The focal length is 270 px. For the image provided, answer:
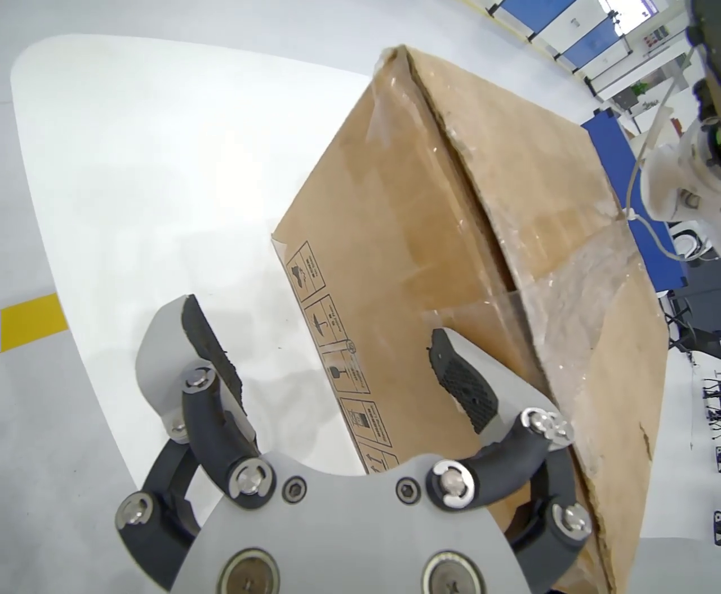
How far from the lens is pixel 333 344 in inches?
7.66

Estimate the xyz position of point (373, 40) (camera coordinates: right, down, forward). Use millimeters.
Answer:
(144, -1643, 1595)

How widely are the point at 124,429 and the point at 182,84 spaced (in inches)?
10.58

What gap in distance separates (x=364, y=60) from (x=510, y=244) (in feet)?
6.411

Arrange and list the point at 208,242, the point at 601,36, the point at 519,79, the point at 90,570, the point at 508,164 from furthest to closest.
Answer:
the point at 601,36 > the point at 519,79 > the point at 90,570 > the point at 208,242 > the point at 508,164

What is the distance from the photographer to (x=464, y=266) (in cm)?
10.1

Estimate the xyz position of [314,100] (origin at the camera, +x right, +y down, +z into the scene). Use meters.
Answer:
(-0.039, -0.224, 0.291)

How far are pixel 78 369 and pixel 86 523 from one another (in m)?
0.359

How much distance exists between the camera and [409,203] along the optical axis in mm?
110

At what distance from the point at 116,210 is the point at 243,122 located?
13.5cm

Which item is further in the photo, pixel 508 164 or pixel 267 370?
pixel 267 370

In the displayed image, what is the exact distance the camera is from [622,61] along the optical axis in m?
4.716

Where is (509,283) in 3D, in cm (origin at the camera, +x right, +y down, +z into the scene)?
(5.8, -0.7, 9.7)

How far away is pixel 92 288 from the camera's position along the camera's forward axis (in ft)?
0.507

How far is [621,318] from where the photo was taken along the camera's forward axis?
0.173 metres

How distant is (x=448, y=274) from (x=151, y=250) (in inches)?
7.40

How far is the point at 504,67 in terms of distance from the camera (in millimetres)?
2770

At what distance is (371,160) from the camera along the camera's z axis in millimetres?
117

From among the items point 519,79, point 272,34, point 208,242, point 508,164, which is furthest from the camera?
point 519,79

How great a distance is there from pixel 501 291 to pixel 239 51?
33.6cm

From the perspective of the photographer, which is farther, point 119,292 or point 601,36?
point 601,36

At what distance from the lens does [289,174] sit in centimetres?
25.0

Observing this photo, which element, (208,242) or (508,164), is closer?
(508,164)
